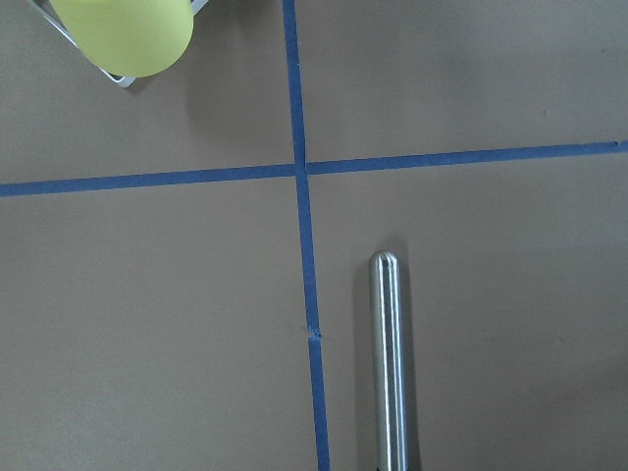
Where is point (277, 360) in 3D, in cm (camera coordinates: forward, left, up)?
(37.4, 3.1, -10.0)

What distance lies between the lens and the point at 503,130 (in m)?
0.376

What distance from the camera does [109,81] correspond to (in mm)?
363

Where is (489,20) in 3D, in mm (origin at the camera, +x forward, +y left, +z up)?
(373, -143, 179)

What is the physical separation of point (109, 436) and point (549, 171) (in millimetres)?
422

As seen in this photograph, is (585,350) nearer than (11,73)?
No

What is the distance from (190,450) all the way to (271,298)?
141 millimetres

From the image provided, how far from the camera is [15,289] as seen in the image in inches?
14.37

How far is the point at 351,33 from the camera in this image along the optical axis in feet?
1.211

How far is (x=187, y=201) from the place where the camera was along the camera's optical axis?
14.49 inches

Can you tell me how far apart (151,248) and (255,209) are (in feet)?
0.293

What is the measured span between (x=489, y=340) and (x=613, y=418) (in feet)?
0.426

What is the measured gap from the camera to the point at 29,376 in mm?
367

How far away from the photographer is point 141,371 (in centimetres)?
37.1

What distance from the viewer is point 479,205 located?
0.377m

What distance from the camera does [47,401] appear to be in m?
0.368

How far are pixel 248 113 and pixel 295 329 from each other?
17.9 centimetres

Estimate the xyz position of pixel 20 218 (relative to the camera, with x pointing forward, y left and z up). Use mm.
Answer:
(363, 235, 16)
